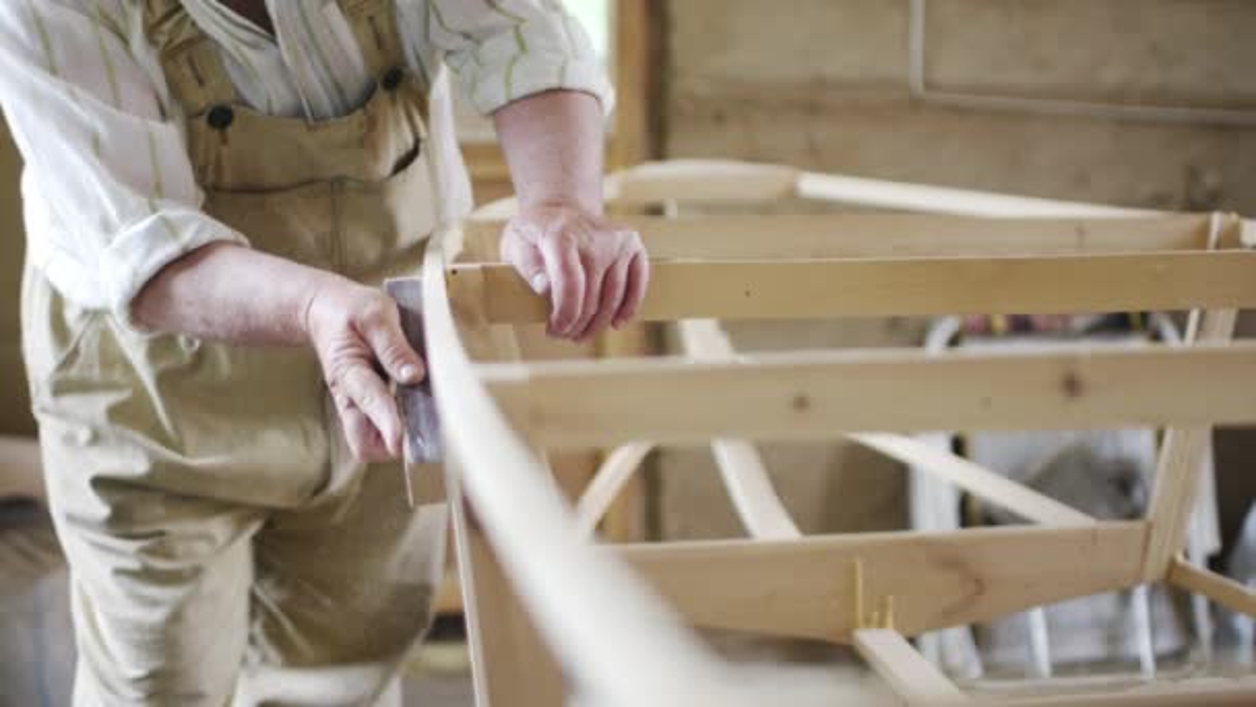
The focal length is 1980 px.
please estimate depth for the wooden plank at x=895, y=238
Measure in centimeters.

Around 199.8 centimeters.

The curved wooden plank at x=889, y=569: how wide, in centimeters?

Around 9.2 centimeters.

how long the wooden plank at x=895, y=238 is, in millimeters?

Around 771 millimeters.

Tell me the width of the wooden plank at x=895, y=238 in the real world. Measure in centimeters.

Around 4.4 centimeters.

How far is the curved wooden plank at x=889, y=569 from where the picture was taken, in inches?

Around 74.5 inches.

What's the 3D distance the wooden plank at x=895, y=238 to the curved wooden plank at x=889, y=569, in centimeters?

Around 34.0 centimeters.

